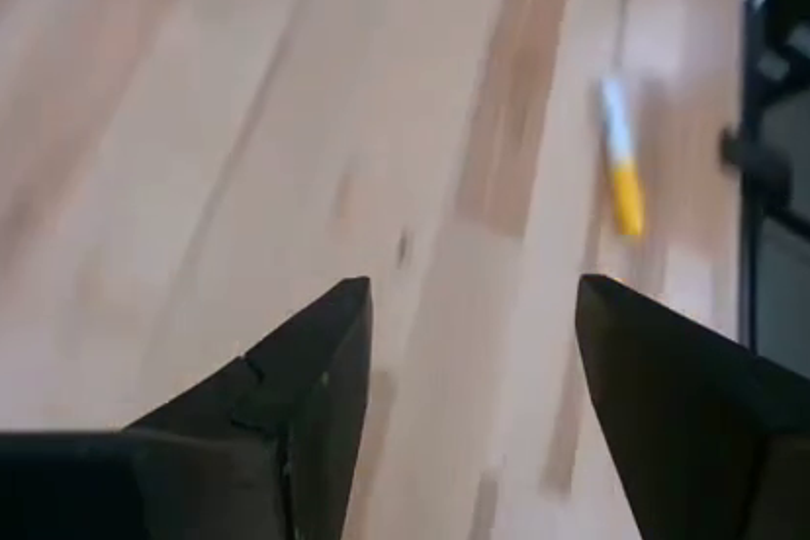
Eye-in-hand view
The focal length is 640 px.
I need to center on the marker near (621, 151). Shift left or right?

Right

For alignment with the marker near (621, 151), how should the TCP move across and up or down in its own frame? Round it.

Right by 9 cm, down by 3 cm

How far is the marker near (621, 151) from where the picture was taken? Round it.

33 cm

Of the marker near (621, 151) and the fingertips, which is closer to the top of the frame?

The marker near (621, 151)

